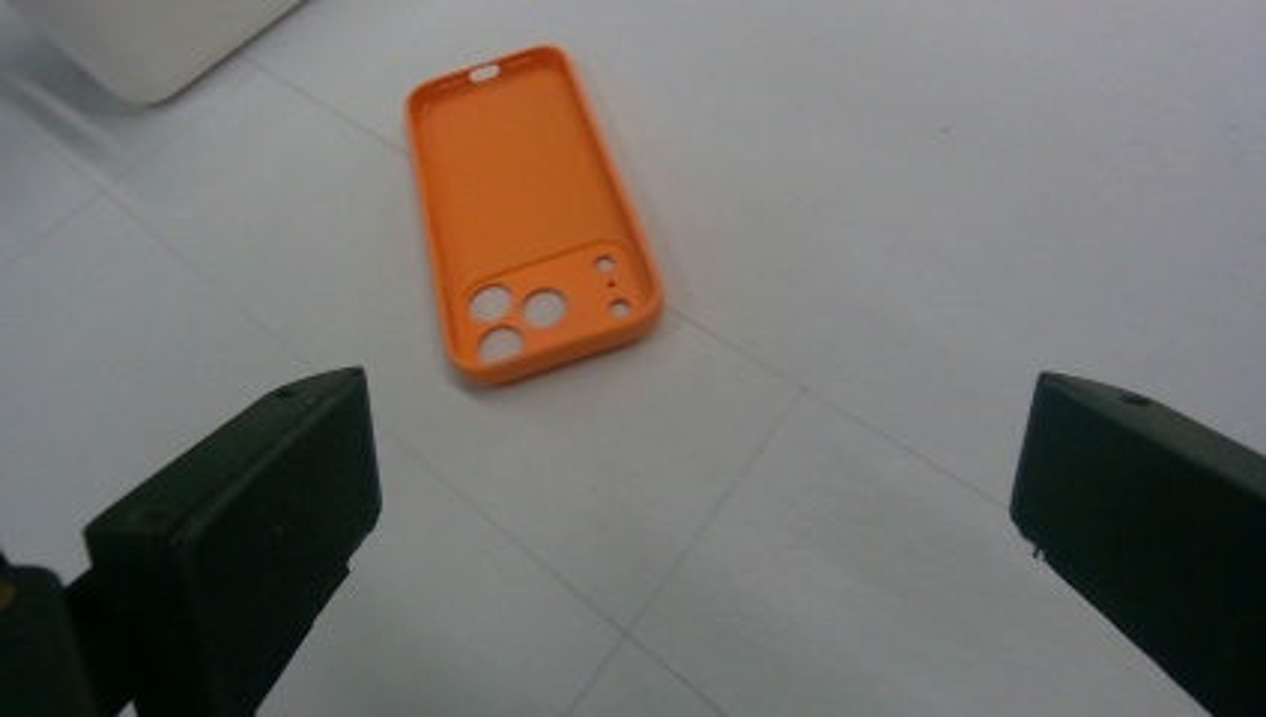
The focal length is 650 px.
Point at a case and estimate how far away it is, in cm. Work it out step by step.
Position in the image: (532, 210)
Endpoints: (427, 246), (619, 182)
Size in pixels = sqrt((619 - 427)^2 + (246 - 182)^2) = 202 px
Actual size: about 7.8 cm
Depth = focal length * actual size / size in pixels = 650 * 7.8 / 202 = 25.1 cm
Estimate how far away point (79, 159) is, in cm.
30.2
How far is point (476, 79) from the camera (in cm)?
29.1
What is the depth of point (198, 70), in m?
0.312
